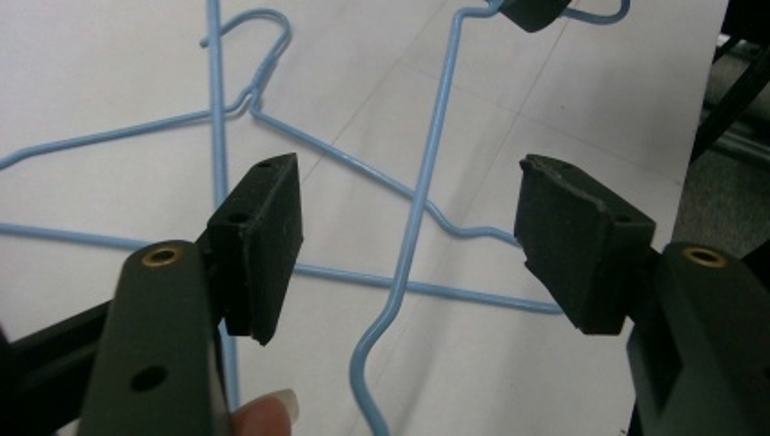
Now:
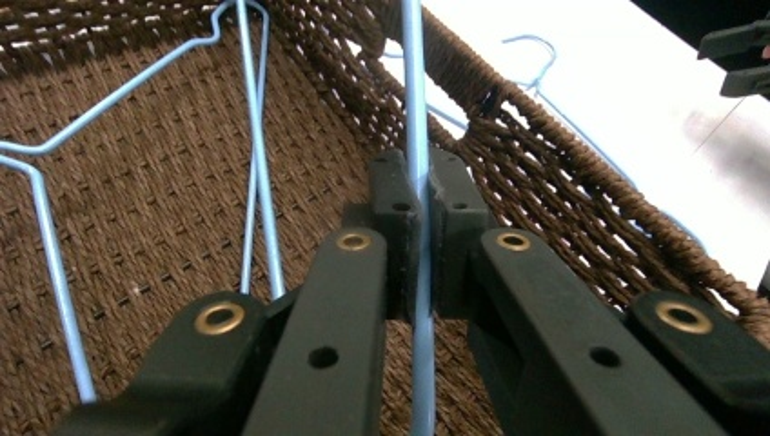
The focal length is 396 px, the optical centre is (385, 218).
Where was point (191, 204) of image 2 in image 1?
out of view
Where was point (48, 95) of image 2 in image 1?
out of view
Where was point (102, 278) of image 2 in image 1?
out of view
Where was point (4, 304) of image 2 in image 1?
out of view
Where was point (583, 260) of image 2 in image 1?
out of view
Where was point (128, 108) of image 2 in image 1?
out of view
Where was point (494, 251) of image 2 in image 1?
on the gripper
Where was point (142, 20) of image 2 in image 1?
out of view
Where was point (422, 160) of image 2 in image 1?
moved
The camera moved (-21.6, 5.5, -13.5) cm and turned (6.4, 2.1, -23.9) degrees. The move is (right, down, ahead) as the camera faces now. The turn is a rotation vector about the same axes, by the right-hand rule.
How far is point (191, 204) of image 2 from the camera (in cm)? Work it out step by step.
Match in image 1: out of view, so can't triangulate
Depth by eye ≈ 23.5 cm
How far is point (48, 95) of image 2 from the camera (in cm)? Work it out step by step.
Match in image 1: out of view, so can't triangulate
Depth by eye ≈ 24.4 cm
